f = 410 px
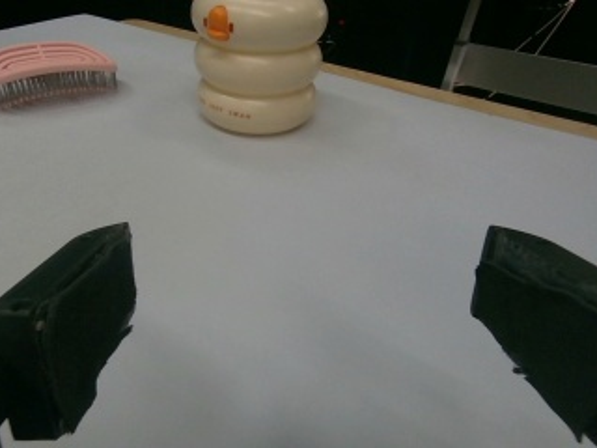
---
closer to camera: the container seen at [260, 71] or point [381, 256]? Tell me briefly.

point [381, 256]

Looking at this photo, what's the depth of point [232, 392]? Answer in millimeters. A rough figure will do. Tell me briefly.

I'd estimate 157 mm.

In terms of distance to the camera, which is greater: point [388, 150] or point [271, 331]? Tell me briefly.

That's point [388, 150].

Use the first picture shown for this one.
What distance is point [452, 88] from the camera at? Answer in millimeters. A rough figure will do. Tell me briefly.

1666 mm from the camera.

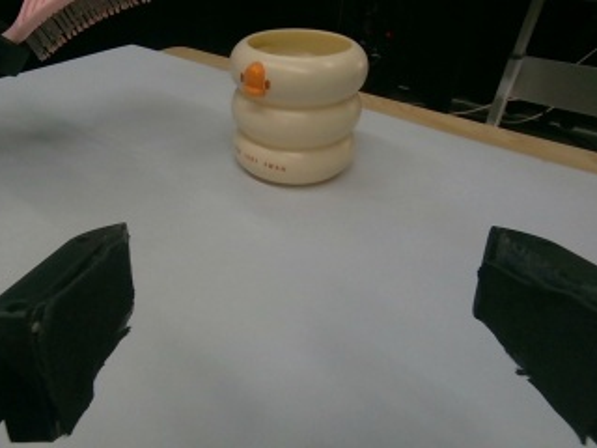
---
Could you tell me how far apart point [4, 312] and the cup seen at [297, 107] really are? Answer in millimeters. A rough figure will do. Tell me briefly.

It's about 249 mm.

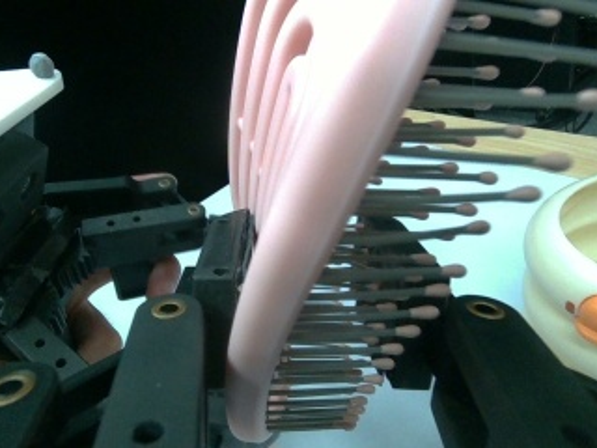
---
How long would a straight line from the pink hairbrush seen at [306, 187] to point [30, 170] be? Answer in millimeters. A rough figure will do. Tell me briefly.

Straight line: 126 mm.

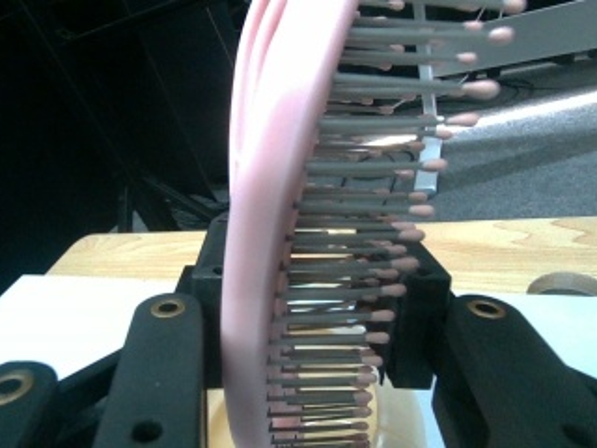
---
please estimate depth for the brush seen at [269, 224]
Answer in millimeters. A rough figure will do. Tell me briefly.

Roughly 62 mm from the viewpoint.

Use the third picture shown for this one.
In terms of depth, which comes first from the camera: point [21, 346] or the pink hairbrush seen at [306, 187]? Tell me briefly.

The nearer one is the pink hairbrush seen at [306, 187].

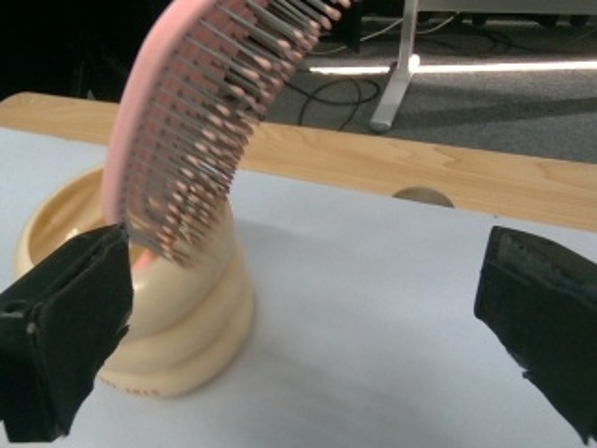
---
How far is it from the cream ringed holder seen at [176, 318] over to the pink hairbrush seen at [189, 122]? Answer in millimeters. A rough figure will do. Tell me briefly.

Estimated: 93 mm.

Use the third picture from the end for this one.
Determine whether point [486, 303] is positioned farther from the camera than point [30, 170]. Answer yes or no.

no

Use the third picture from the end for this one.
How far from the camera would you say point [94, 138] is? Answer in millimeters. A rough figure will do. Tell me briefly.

It's 1001 mm away.

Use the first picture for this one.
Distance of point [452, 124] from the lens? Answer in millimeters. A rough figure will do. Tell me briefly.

377 mm.

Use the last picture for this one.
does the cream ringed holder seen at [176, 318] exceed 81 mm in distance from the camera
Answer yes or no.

yes

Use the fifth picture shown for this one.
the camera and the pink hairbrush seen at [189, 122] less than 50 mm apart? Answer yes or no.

no

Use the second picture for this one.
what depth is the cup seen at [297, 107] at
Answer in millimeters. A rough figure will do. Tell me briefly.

Approximately 282 mm.

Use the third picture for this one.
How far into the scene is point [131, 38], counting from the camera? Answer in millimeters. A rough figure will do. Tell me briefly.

Roughly 974 mm.

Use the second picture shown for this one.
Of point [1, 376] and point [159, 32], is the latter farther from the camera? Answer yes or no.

yes

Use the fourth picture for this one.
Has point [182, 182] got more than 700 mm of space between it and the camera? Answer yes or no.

yes

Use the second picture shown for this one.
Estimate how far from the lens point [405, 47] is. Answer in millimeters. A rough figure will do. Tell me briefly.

1922 mm, roughly.

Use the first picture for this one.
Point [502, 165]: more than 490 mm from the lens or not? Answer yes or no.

no

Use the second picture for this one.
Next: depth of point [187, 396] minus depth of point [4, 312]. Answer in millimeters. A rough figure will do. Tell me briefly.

It's 127 mm deeper.

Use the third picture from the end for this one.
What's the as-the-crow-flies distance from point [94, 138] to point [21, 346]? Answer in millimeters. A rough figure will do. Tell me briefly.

Somewhere around 1022 mm.

